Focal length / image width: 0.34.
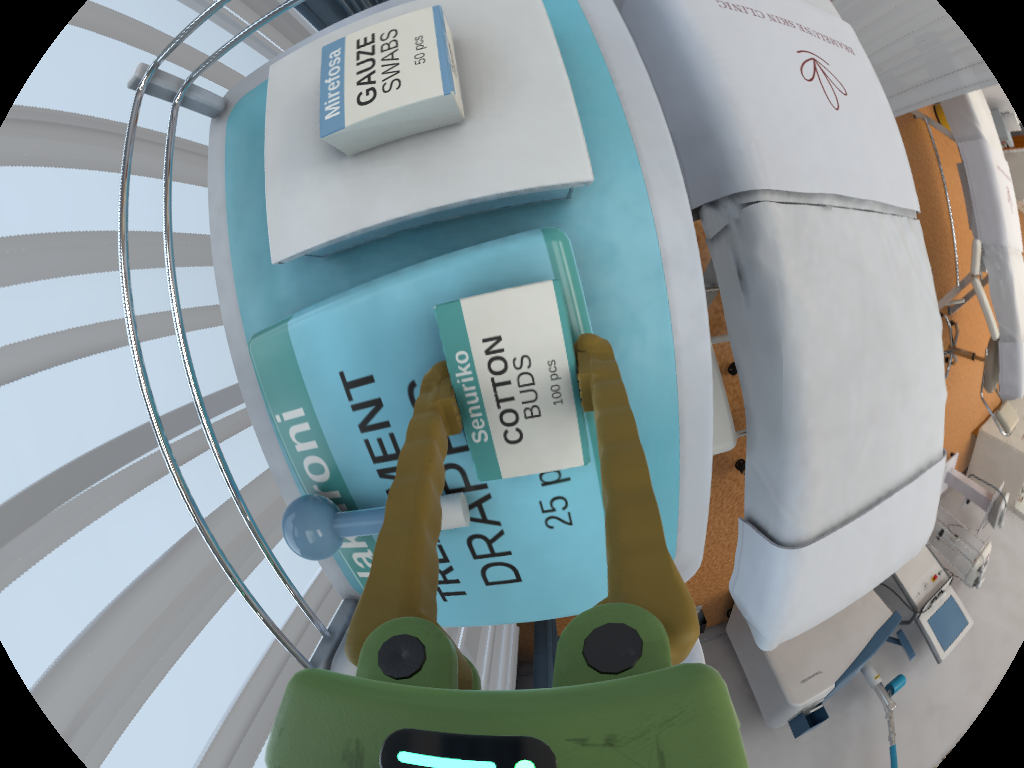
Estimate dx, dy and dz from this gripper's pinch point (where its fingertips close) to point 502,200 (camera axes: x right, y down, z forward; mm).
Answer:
(-9, -112, 27)

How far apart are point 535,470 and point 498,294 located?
8.1 cm

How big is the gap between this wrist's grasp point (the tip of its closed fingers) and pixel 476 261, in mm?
64

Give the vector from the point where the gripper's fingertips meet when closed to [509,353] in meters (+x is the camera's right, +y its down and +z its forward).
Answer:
(-0.004, -0.006, -0.030)

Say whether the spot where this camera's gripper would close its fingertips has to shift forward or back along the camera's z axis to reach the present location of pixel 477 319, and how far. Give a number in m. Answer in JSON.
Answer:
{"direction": "back", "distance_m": 0.033}

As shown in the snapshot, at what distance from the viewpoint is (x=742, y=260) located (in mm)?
445

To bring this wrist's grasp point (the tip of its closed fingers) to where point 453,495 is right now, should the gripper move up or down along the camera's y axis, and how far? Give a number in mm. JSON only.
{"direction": "down", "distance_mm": 76}

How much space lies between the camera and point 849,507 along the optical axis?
379 millimetres

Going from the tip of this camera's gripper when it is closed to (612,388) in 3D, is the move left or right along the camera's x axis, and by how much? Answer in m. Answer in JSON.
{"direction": "right", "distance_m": 0.033}

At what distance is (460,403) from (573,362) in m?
0.052

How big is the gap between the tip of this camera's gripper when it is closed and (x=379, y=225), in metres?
0.120

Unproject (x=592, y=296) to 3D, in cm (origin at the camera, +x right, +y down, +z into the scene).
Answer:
(5.7, -6.2, 23.6)

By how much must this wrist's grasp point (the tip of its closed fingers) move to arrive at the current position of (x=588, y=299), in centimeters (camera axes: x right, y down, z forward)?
(5.2, -5.4, 6.4)

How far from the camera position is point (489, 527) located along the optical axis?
8.74 inches

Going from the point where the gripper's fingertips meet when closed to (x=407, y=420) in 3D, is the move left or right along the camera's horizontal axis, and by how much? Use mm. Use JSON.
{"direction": "left", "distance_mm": 67}

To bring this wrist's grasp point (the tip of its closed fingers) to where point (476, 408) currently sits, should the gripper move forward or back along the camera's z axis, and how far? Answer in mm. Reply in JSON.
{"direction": "back", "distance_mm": 23}

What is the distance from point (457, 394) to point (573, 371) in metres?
0.051

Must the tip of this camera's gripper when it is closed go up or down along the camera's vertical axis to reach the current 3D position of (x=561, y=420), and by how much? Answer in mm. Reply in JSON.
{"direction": "down", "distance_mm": 22}

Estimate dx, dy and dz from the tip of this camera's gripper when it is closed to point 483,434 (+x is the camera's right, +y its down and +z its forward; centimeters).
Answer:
(-1.6, 2.9, -2.0)

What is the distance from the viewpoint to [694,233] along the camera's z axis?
22.0 centimetres
